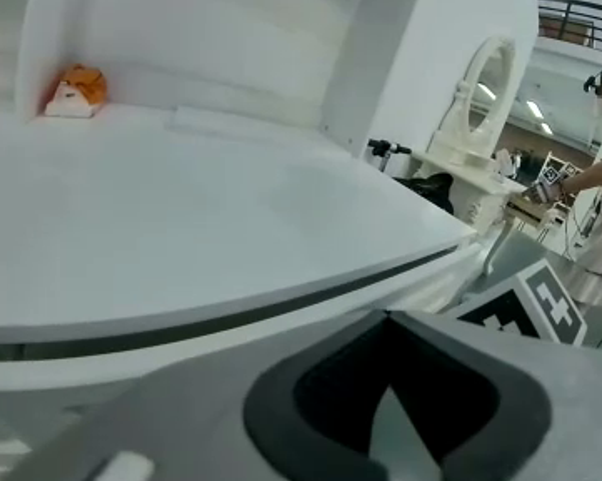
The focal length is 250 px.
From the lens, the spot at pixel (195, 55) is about 507 mm away.
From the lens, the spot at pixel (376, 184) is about 475 mm away.
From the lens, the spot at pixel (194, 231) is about 235 mm away.
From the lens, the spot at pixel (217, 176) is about 333 mm away.
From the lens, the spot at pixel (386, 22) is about 466 mm away.
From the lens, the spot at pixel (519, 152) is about 4226 mm away.
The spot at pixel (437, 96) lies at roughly 882 mm from the camera.
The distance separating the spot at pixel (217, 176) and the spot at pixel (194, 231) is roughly 124 mm.
